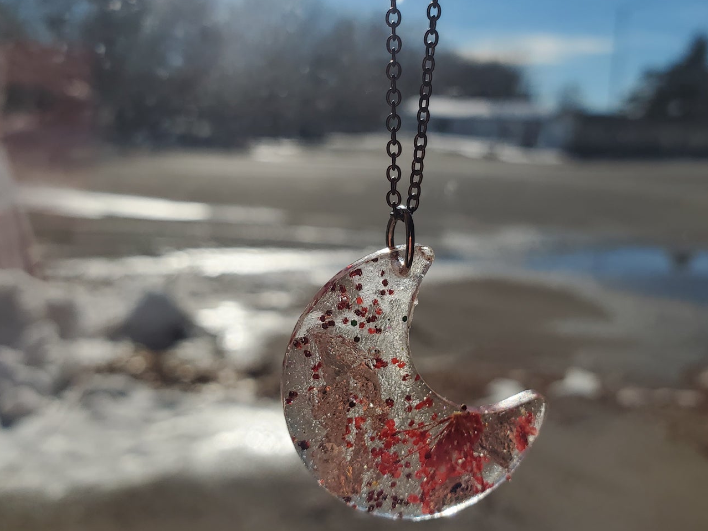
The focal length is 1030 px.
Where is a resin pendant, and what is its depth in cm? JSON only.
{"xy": [391, 403], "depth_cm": 10.4}
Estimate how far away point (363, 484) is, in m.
0.10
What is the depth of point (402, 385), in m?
0.10
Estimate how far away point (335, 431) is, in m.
0.10
